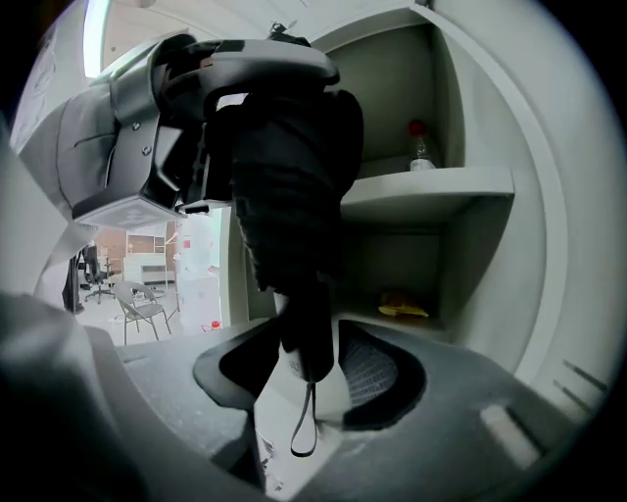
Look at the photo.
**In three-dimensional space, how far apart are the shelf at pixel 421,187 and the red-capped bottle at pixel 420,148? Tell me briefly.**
I'd say 10 inches.

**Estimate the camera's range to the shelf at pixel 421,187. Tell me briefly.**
Roughly 4 inches from the viewpoint.

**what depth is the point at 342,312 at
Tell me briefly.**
The depth is 13 inches.

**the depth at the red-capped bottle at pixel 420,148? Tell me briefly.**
The depth is 10 inches.

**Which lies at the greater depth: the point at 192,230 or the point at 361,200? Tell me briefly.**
The point at 192,230 lies farther out.

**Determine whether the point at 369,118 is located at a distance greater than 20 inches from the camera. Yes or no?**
No

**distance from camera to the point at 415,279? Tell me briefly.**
Approximately 15 inches.

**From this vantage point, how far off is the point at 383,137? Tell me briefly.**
It's roughly 13 inches from the lens.

